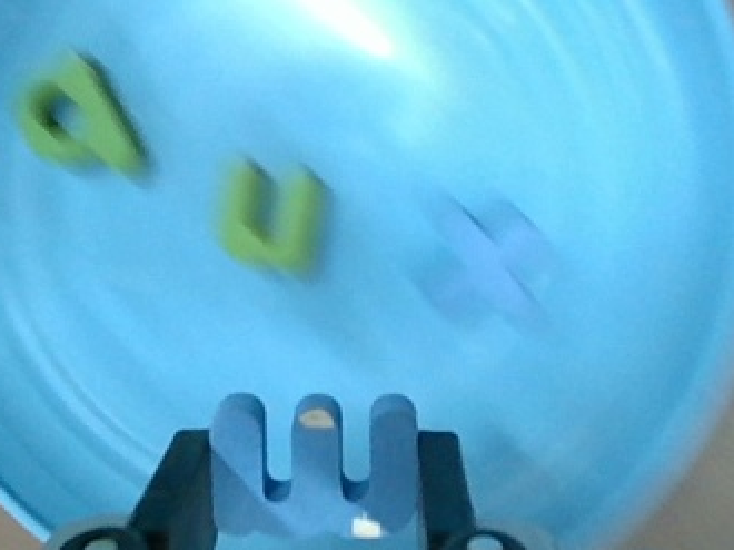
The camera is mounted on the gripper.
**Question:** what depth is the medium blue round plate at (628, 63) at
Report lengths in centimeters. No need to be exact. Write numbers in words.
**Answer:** eighteen centimetres

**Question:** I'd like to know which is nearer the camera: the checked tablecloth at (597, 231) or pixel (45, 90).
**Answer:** can't see any checked tablecloth

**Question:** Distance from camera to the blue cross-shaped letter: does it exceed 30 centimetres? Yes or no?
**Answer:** no

